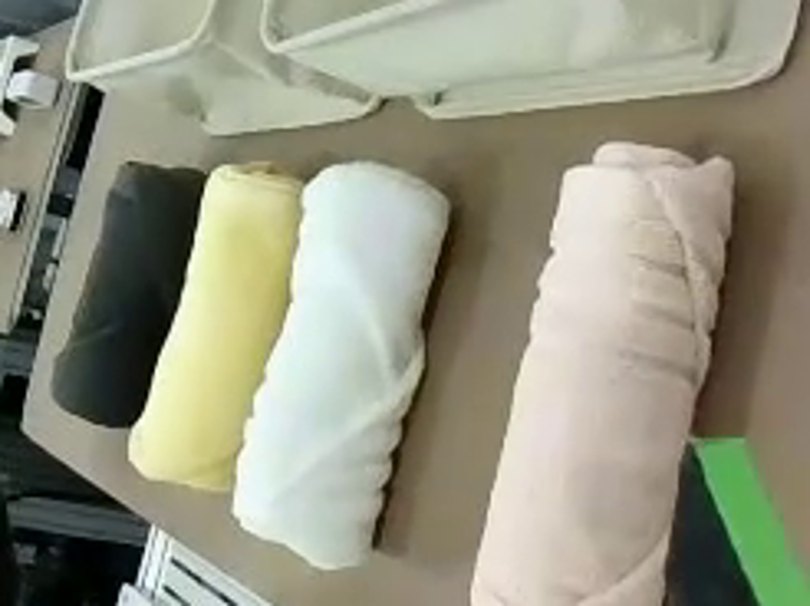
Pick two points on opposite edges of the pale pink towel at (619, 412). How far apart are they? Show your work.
True size ≈ 7.2 cm
Opposite edges: (516, 392), (690, 426)
Size in pixels = √((690 - 516)² + (426 - 392)²) = 177 px
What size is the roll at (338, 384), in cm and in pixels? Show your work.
True size ≈ 20.7 cm
Opposite edges: (297, 552), (391, 168)
Size in pixels = √((391 - 297)² + (552 - 168)²) = 395 px
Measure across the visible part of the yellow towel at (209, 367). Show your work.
True size ≈ 20.9 cm
Opposite edges: (175, 482), (269, 170)
Size in pixels = √((269 - 175)² + (482 - 170)²) = 326 px
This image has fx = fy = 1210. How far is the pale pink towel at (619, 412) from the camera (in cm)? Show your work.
Depth = focal length · true size / size in pixels = 1210 · 7.2 / 177 = 49.2 cm
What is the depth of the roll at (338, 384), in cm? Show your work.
Depth = focal length · true size / size in pixels = 1210 · 20.7 / 395 = 63.4 cm
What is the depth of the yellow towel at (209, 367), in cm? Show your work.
Depth = focal length · true size / size in pixels = 1210 · 20.9 / 326 = 77.6 cm
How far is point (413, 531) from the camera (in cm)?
62.1
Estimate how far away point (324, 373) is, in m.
0.62
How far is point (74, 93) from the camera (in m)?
1.99
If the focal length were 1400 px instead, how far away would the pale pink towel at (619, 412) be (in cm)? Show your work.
Depth = focal length · true size / size in pixels = 1400 · 7.2 / 177 = 56.9 cm
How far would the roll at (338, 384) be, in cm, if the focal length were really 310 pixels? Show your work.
Depth = focal length · true size / size in pixels = 310 · 20.7 / 395 = 16.2 cm
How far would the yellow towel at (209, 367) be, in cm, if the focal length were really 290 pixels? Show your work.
Depth = focal length · true size / size in pixels = 290 · 20.9 / 326 = 18.6 cm
